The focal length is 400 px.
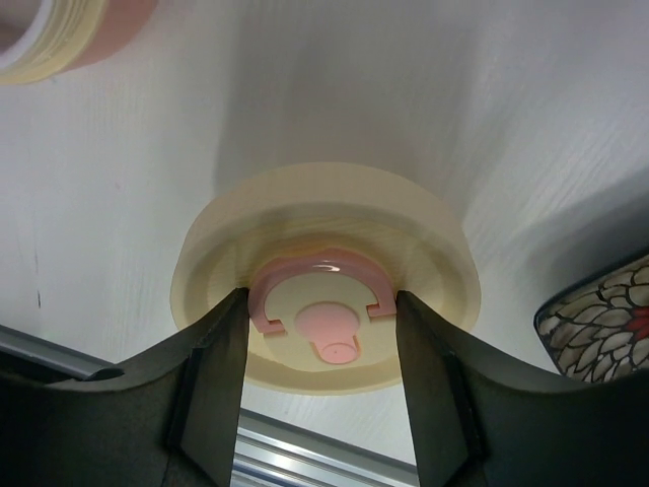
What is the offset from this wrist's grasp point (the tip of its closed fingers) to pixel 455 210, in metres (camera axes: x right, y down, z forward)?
(0.060, -0.037, 0.034)

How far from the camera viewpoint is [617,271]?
0.523 feet

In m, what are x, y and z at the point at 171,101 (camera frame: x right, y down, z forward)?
(-0.070, -0.065, 0.176)

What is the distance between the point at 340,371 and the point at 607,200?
0.449 feet

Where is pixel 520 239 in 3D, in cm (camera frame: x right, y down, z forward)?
(9.0, -0.4, 18.6)

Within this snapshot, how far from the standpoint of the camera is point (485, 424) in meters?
0.064

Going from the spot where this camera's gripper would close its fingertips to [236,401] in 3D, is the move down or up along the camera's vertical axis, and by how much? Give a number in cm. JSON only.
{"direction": "down", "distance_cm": 2.8}

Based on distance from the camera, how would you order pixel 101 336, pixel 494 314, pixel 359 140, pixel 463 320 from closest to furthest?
pixel 463 320 → pixel 359 140 → pixel 494 314 → pixel 101 336

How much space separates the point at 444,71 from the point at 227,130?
95 mm

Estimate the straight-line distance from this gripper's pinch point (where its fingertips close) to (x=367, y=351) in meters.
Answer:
0.028

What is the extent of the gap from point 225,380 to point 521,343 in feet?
0.583

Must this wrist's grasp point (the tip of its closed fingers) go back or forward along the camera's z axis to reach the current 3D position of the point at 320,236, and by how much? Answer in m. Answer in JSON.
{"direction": "back", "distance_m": 0.026}

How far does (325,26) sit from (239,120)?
0.053 m

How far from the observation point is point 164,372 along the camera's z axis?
0.074 metres

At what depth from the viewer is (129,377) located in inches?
2.75

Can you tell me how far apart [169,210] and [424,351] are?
0.515ft

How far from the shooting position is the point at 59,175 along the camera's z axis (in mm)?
206

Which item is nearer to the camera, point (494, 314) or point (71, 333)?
point (494, 314)

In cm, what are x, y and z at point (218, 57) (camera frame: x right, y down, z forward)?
(-4.5, -7.8, 16.2)

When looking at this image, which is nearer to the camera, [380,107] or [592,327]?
[380,107]

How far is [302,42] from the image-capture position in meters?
0.154

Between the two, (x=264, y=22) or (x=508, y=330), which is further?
(x=508, y=330)

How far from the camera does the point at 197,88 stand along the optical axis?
6.72 inches

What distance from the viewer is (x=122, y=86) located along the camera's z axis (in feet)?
0.575

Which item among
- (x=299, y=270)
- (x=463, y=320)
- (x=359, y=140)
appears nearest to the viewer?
(x=299, y=270)

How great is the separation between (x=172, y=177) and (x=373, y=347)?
0.418 feet

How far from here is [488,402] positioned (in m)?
0.063
